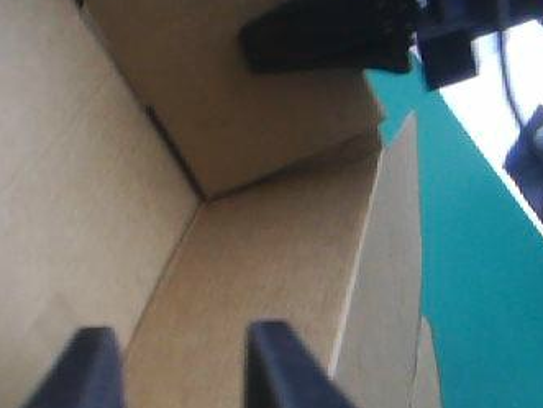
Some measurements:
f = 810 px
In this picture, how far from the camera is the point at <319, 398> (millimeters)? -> The camera is 95 millimeters from the point at <319, 398>.
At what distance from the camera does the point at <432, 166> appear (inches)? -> I'd say 28.9 inches.
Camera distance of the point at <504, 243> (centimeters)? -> Estimated at 76.6 centimeters.
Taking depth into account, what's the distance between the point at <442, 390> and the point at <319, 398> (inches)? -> It's about 21.3 inches.
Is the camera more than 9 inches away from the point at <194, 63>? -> yes
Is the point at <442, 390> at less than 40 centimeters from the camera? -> no
